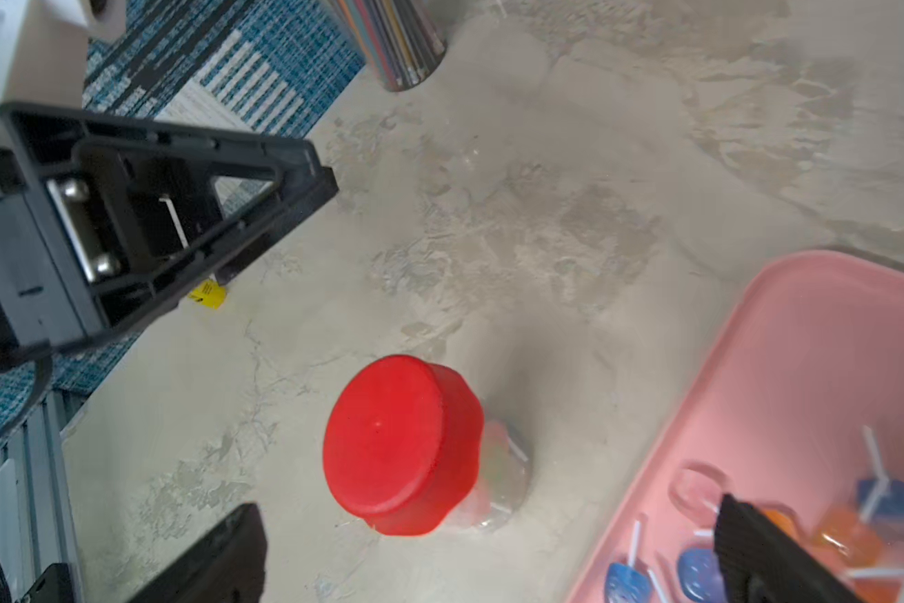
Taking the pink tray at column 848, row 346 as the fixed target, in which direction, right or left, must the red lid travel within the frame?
right
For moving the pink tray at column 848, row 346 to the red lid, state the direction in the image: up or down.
down
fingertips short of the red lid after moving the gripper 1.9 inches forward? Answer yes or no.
yes
